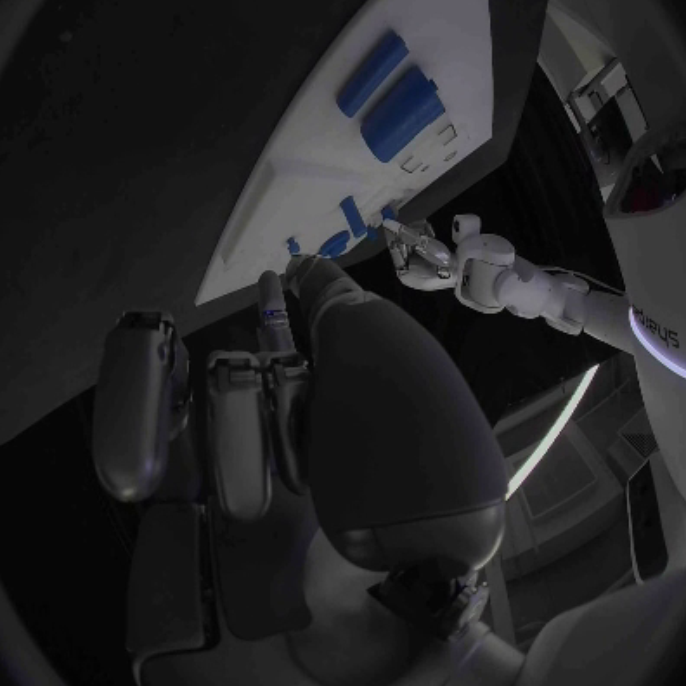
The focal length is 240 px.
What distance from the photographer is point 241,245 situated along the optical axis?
0.650 ft

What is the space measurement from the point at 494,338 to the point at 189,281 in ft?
4.176

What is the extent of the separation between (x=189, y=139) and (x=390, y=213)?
34.2cm

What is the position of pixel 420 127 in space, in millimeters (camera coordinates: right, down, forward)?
(60, -129, 140)

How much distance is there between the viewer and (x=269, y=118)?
12.0 cm

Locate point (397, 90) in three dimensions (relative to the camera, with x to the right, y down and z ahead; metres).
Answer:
(0.043, -0.146, 0.128)

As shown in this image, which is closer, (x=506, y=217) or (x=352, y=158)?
(x=352, y=158)

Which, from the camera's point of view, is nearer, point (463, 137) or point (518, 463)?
point (463, 137)

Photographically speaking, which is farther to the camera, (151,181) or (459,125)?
(459,125)

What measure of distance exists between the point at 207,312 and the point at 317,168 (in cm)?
28.7

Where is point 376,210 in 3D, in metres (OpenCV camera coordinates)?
(0.059, -0.179, 0.367)

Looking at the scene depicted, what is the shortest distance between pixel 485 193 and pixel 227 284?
131.8cm

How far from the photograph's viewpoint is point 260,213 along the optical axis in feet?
0.566

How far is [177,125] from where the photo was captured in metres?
0.084

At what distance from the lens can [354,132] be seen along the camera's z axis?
0.165 meters

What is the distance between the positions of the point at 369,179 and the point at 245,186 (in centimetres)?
15.7

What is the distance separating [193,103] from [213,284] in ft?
0.710

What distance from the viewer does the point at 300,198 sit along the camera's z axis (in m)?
0.189

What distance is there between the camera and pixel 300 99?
0.365ft

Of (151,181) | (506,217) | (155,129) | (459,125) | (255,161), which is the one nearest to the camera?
(155,129)

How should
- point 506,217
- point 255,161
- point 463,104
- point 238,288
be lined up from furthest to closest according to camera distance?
point 506,217 > point 238,288 > point 463,104 > point 255,161

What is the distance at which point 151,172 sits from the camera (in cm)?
9.5

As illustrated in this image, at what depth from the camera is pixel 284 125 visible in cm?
12.4
